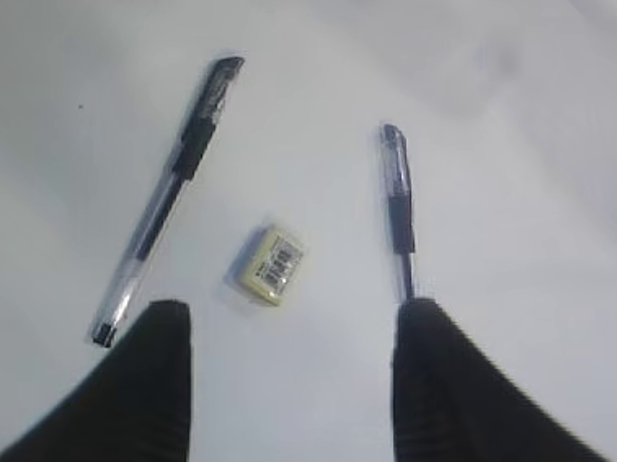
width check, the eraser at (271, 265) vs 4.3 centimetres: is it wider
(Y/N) N.
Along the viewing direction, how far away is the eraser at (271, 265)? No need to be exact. ~37 centimetres.
